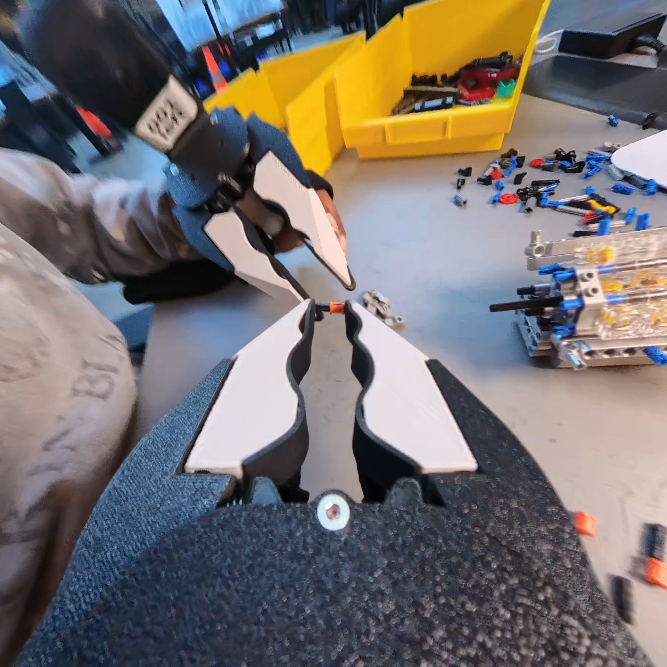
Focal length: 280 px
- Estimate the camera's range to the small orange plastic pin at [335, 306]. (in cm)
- About 15.3 cm.
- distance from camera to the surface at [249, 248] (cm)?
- The depth is 18.1 cm.
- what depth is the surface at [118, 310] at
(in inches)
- Somewhere near 20.5 in.
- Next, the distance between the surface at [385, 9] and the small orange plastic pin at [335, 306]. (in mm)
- Around 3281 mm.
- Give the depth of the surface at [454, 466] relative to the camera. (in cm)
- 6.4 cm or so.
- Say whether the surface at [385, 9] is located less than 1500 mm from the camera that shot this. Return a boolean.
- False
